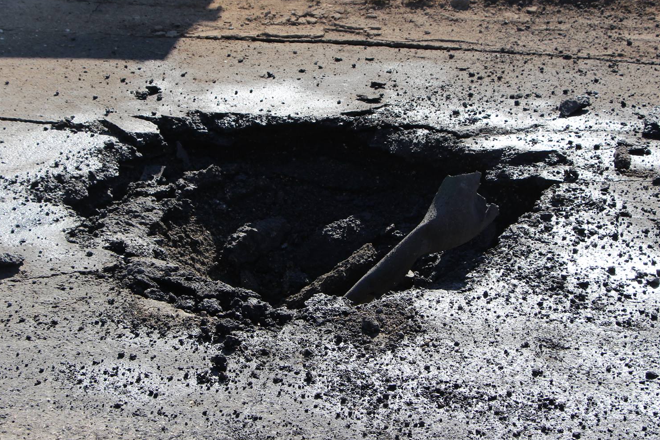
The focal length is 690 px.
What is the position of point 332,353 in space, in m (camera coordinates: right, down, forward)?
(0.01, 0.63, 3.28)

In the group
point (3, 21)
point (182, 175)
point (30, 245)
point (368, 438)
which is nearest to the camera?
point (368, 438)

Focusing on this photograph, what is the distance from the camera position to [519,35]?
615 cm

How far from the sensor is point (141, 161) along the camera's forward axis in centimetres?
458

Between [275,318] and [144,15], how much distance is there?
172 inches

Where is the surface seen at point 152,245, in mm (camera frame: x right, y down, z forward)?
(-1020, 145, 3957)

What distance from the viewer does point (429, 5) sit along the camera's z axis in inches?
269

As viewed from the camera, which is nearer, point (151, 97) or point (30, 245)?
point (30, 245)

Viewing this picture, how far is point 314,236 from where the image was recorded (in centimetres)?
449

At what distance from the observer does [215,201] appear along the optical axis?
455 centimetres

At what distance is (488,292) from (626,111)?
216 cm

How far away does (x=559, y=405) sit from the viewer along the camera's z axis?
120 inches

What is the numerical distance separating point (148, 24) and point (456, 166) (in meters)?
3.62

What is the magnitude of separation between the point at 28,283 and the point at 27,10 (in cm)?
421

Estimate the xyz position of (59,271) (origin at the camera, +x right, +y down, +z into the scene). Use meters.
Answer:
(-1.45, 0.27, 3.68)

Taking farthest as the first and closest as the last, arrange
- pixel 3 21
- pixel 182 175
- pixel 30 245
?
pixel 3 21
pixel 182 175
pixel 30 245

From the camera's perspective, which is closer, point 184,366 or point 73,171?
point 184,366

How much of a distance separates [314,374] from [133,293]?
3.55ft

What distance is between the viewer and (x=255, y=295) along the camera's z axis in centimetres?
380

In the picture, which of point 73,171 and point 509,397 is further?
point 73,171

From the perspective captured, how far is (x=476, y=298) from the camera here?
139 inches

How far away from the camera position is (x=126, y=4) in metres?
7.03

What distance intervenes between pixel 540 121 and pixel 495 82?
70cm
